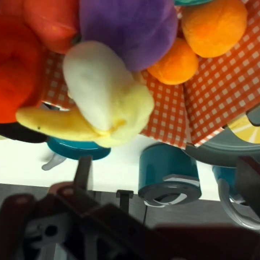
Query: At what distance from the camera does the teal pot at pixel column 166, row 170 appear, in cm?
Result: 47 cm
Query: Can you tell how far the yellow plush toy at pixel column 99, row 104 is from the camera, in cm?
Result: 17 cm
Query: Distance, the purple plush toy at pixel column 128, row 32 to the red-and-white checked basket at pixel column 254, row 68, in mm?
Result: 138 mm
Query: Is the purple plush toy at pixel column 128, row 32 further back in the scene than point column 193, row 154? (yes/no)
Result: no
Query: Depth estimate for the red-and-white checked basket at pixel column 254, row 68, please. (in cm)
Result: 25 cm
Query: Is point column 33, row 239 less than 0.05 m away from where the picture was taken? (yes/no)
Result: no
